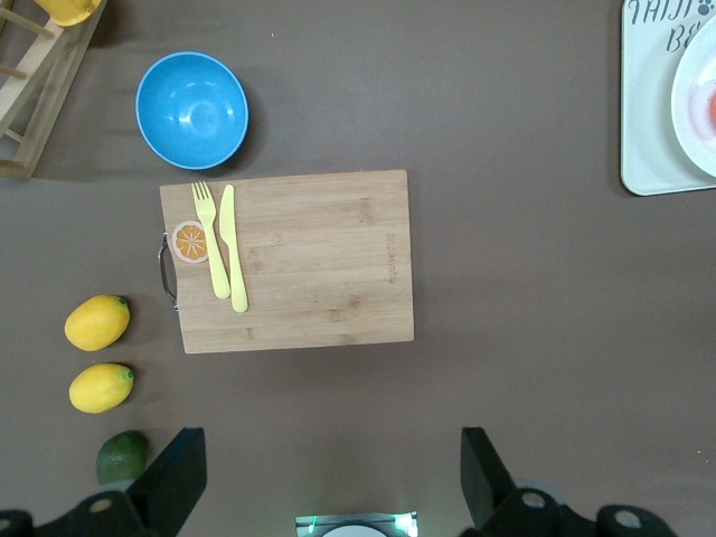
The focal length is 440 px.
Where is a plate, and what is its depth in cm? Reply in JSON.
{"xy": [695, 78], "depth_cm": 55.7}
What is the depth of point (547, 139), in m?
0.572
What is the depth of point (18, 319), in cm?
61.6
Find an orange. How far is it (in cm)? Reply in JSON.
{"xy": [187, 237], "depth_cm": 58.2}
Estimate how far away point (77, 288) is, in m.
0.607
